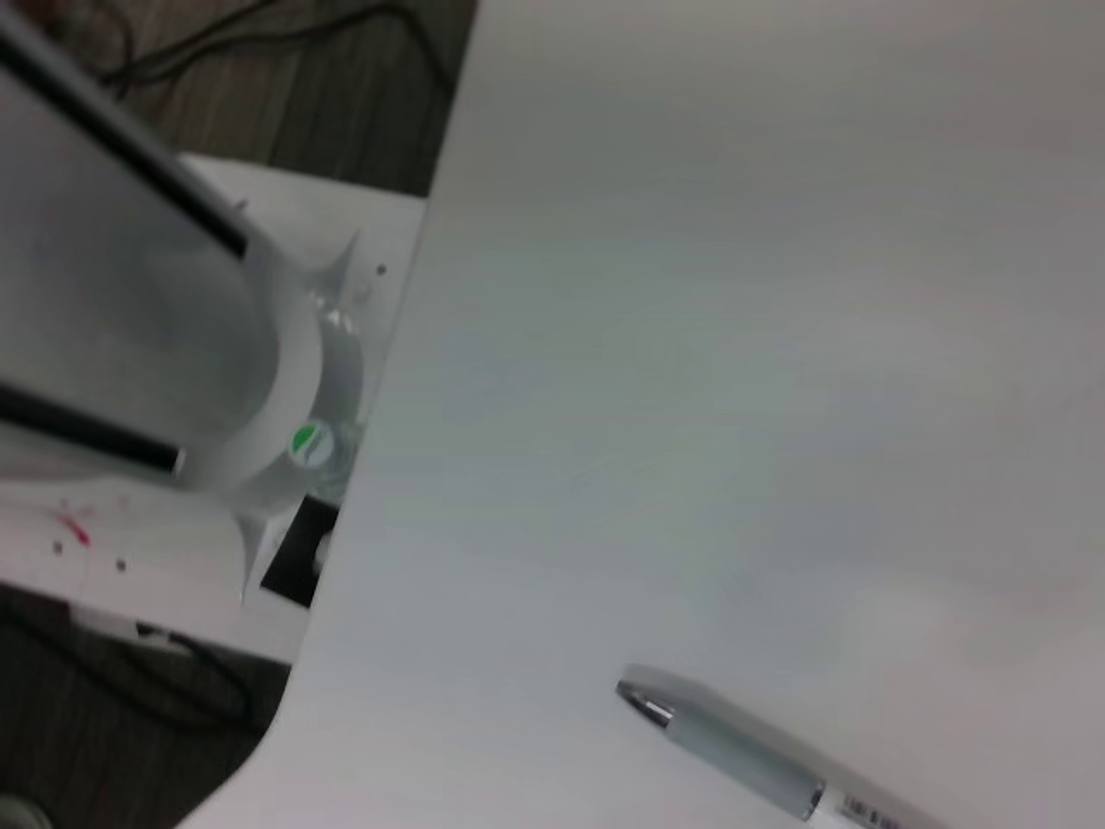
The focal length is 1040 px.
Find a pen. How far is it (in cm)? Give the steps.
Position in the image: (757, 767)
Endpoints: (745, 784), (766, 747)
Size in the image = sqrt((766 - 745)**2 + (784 - 747)**2) = 43 px
Physical size ~ 1.1 cm
Depth = focal length * physical size / size in the image = 1040 * 1.1 / 43 = 26.6 cm
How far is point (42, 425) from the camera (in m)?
0.57
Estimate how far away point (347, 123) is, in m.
1.26
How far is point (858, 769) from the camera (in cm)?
26.7
